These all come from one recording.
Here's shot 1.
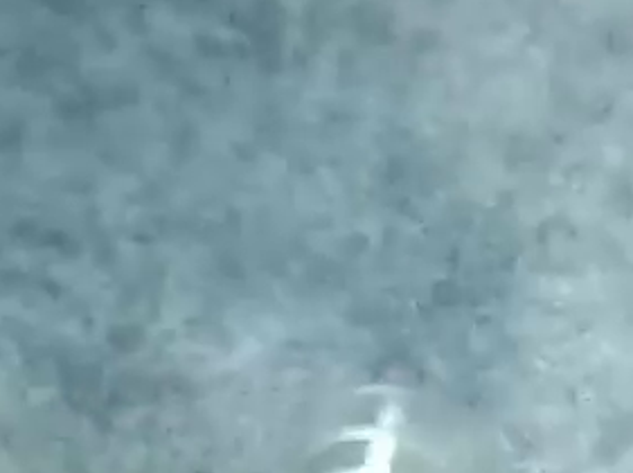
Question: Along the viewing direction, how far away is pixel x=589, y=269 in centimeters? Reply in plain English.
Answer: 12.7 centimeters, roughly.

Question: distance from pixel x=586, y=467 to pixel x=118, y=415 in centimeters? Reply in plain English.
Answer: It's about 6.3 centimeters.

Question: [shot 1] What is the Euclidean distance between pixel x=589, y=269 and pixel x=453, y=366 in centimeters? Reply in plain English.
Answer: Around 2.1 centimeters, point to point.

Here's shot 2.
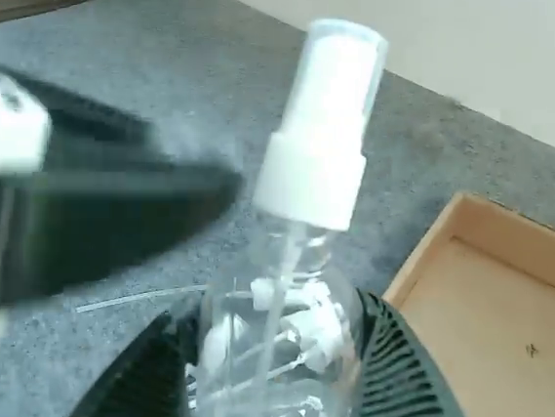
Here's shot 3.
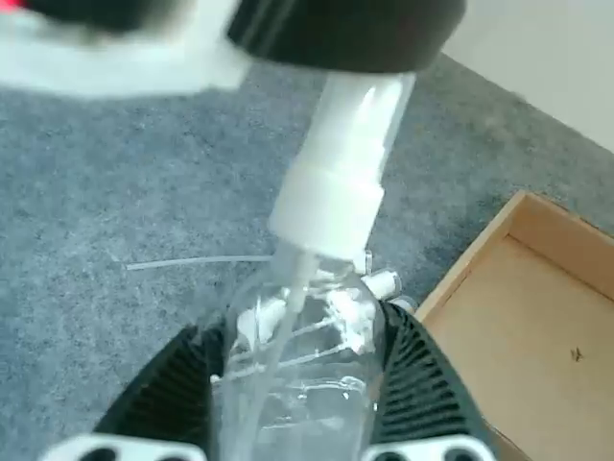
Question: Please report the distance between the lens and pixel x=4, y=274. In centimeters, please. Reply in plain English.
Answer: I'd say 25.2 centimeters.

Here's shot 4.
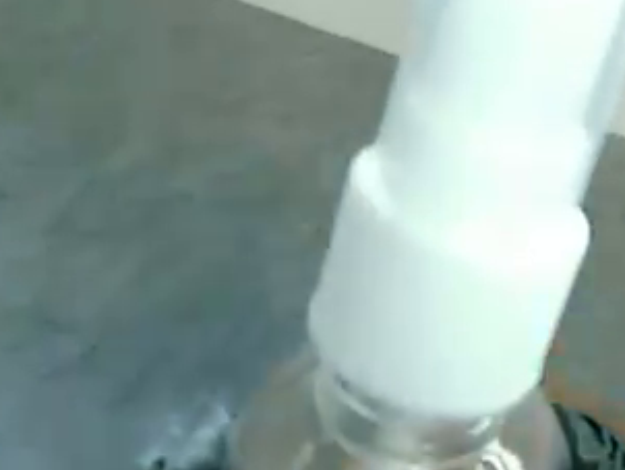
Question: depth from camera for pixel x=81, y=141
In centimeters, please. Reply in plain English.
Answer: Roughly 40.1 centimeters from the viewpoint.

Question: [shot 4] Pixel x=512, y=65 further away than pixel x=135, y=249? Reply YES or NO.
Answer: NO

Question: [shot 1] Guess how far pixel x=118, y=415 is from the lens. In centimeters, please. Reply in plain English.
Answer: Pixel x=118, y=415 sits about 13.0 centimeters away.

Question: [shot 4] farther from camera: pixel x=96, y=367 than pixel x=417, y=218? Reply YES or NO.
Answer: YES

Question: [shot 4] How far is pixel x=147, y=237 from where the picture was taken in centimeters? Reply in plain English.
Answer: Approximately 36.4 centimeters.

